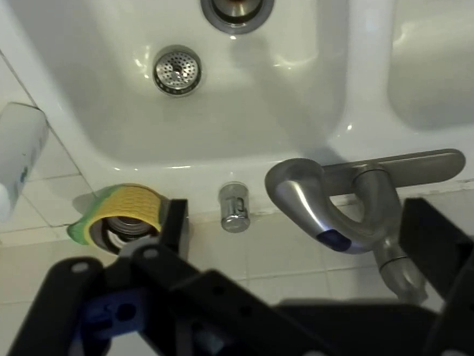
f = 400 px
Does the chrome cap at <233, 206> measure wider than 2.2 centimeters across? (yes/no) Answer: Yes.
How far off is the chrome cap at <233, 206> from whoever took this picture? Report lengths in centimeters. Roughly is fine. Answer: 55 centimeters.
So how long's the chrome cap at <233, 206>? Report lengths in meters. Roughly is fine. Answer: 0.08 meters.
